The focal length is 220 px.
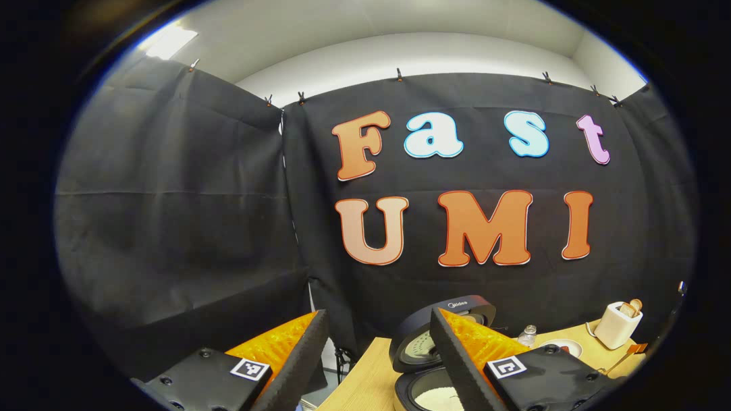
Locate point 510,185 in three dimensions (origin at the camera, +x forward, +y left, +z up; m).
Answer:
(0.642, -0.515, 0.092)

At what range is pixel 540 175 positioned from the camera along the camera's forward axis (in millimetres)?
596

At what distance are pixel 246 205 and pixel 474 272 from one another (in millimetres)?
883

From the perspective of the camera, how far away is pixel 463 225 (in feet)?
2.264

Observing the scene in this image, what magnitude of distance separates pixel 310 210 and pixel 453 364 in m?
0.915

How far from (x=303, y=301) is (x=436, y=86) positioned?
123.1 centimetres

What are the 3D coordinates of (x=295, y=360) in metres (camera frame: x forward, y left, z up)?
(0.074, 0.035, -0.084)

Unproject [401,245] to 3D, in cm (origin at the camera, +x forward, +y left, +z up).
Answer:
(77.8, -13.5, -17.0)

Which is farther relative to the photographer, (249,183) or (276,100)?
(276,100)

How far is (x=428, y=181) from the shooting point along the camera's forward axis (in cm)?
75.3

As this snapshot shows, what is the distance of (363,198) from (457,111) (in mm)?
558

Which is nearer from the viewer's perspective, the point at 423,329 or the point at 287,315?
the point at 423,329

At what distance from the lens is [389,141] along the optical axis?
2.682 ft

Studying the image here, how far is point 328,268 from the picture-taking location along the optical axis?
92.6cm

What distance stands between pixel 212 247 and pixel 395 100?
93.7cm

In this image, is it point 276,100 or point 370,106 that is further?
point 276,100

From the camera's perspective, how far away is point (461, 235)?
0.692 metres

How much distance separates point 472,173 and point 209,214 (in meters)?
0.904

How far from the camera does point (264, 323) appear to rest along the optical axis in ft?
1.992

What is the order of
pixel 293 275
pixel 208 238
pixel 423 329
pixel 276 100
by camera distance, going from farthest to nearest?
pixel 276 100
pixel 293 275
pixel 208 238
pixel 423 329

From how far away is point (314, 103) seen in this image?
96.9 cm

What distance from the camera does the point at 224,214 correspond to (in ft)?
2.015

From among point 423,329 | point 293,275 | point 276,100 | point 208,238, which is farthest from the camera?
point 276,100
